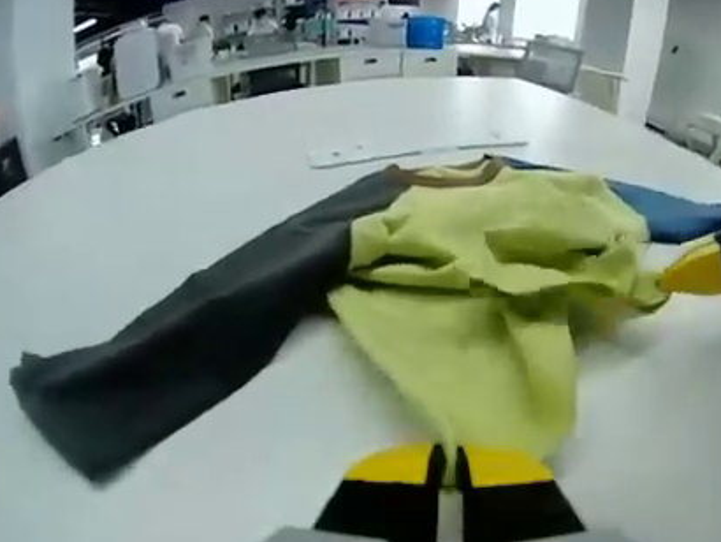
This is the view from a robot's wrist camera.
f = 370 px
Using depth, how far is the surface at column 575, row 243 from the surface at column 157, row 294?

About 29.0 cm.

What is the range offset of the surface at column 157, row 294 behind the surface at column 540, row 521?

About 19.9 cm.

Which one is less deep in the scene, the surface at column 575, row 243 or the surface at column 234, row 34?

The surface at column 575, row 243.

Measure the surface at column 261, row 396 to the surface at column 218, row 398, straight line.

About 2.5 cm.

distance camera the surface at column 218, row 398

About 18.2 cm.

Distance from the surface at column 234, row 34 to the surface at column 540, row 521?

About 617.7 cm.

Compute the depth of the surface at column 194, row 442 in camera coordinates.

About 16.2 cm.

